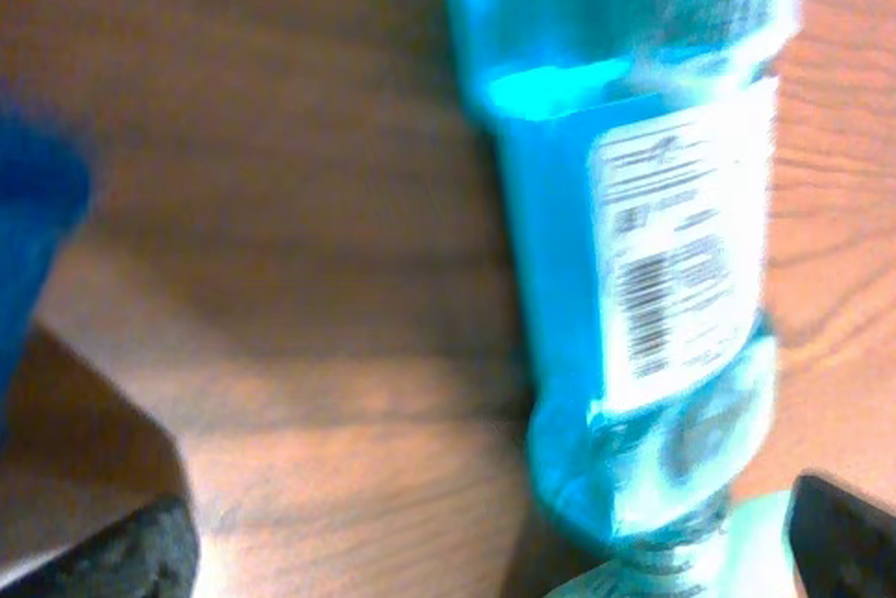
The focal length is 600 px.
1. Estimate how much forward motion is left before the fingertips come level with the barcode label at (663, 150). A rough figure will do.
Roughly 0.03 meters
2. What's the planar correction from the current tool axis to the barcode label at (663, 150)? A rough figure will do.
Right by 0.03 meters, then up by 0.05 meters
